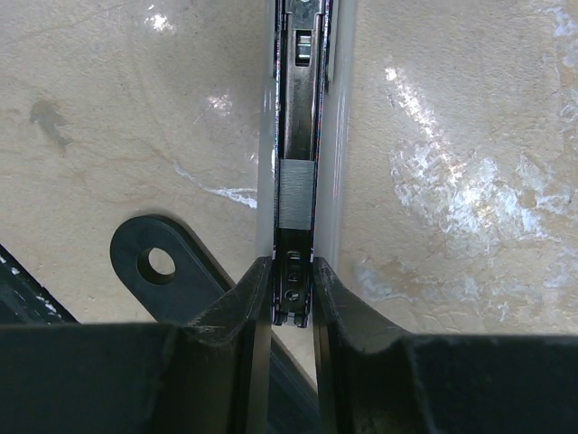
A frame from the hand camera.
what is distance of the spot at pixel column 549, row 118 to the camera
13.2 cm

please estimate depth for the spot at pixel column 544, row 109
13.1 cm

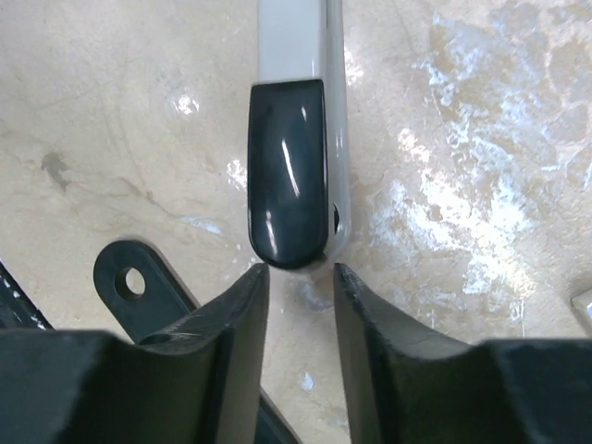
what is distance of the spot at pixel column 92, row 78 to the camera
19.2 cm

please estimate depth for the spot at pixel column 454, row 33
16.0 cm

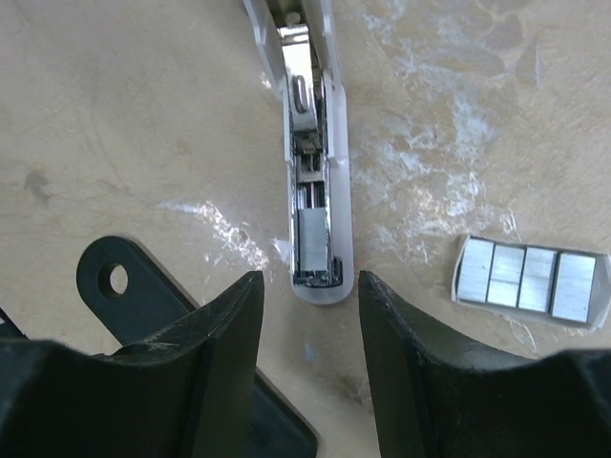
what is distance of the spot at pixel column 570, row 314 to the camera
14.9 cm

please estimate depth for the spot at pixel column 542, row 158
16.4 cm

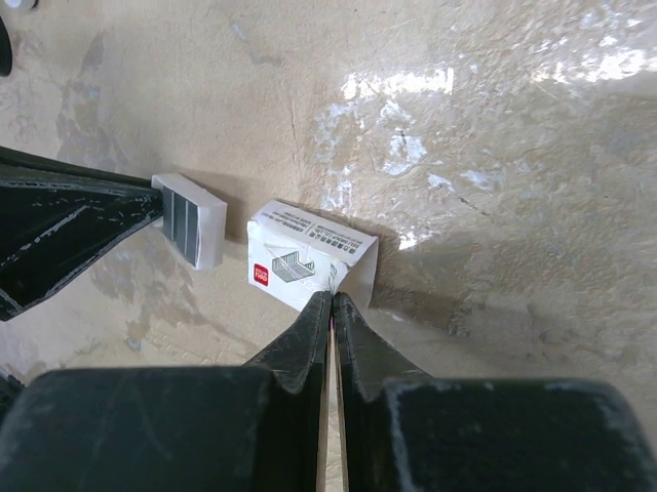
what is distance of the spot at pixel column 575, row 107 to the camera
10.5 cm

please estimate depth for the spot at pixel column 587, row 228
11.1 cm

